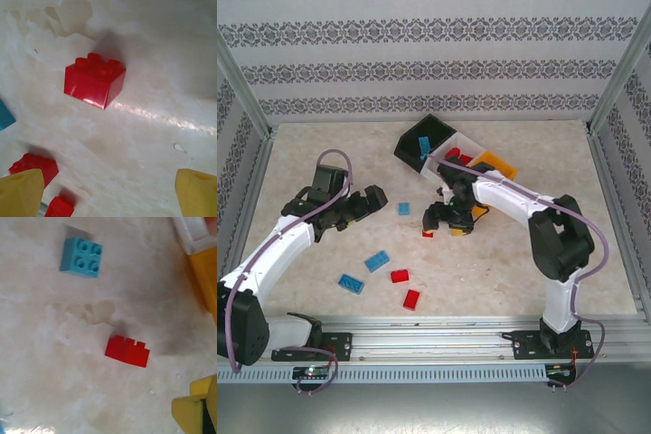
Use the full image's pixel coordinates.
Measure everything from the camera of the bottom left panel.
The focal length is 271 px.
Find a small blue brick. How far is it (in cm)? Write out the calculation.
Pixel: (81, 256)
Edges: (62, 252), (100, 259)
Size in the image = sqrt((100 - 62)**2 + (259 - 252)**2) = 39 px
True size ~ 3.6 cm
Depth = focal length * true size / size in the image = 271 * 3.6 / 39 = 25.0 cm
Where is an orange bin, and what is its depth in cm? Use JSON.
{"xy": [213, 292], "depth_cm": 33.4}
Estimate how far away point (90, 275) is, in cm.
24.9
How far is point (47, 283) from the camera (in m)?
0.25
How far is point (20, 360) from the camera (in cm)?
23.7
